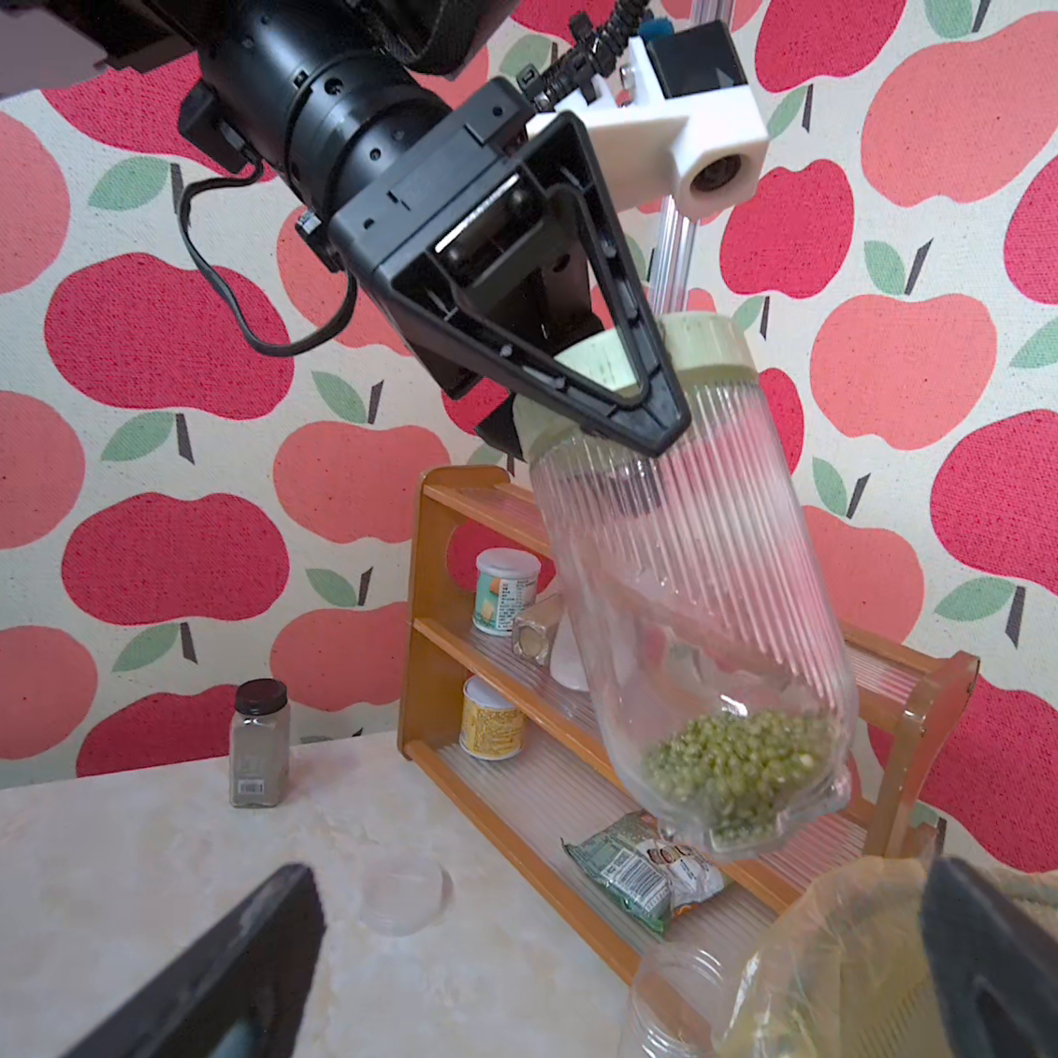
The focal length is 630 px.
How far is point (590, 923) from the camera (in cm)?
51.2
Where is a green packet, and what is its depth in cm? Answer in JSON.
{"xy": [635, 866], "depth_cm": 55.8}
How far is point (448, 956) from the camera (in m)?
0.49
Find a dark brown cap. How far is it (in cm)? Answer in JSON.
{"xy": [262, 697], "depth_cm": 58.5}
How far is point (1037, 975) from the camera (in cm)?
7.4
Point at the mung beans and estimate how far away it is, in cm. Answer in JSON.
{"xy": [741, 768], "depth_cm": 16.8}
